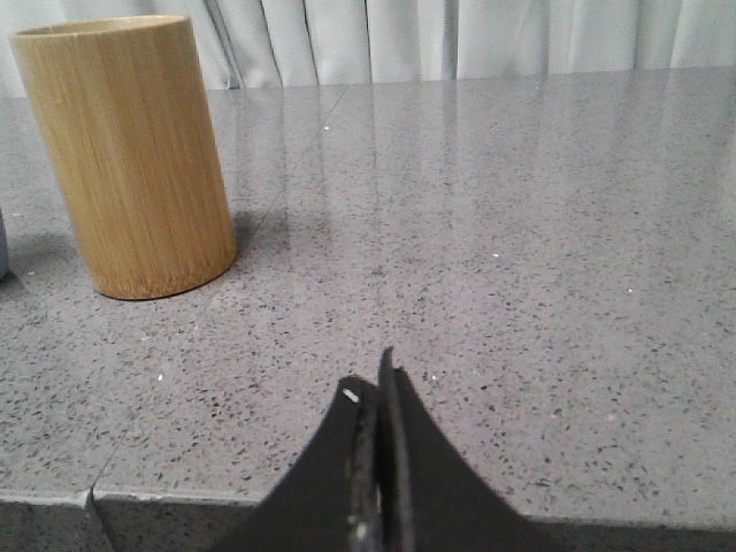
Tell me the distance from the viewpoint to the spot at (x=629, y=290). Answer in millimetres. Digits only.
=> 276
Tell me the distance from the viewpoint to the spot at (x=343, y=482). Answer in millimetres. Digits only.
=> 76
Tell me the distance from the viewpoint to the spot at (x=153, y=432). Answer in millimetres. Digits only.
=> 214
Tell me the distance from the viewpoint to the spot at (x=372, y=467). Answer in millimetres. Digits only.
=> 86
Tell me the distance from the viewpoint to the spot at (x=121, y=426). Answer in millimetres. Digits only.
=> 218
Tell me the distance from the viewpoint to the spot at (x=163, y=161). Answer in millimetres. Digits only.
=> 271
